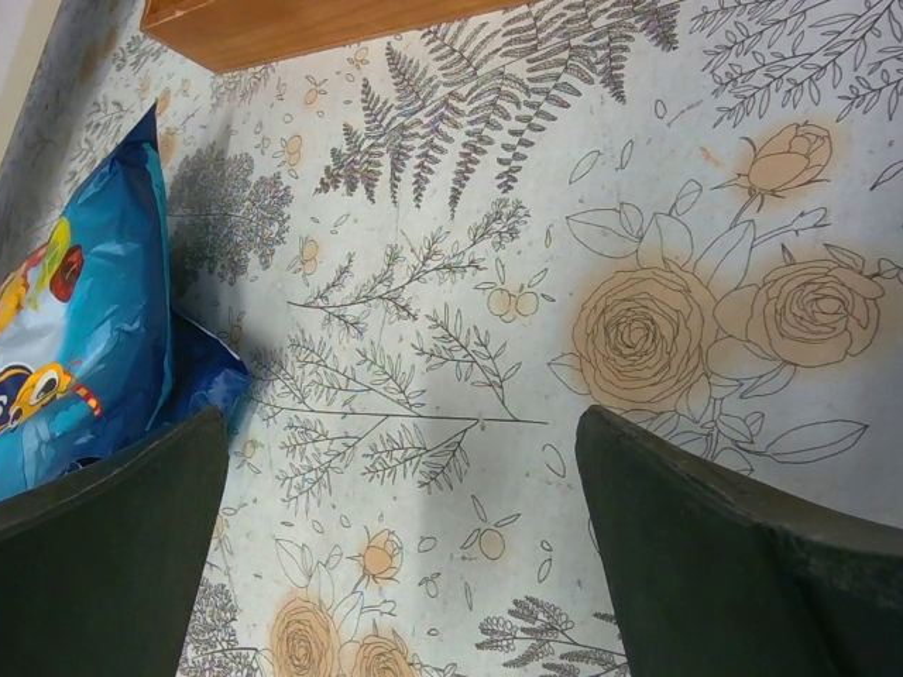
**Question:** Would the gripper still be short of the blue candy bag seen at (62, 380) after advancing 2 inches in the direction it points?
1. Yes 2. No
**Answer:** 1. Yes

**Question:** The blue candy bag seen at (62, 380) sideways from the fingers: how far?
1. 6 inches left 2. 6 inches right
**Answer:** 1. 6 inches left

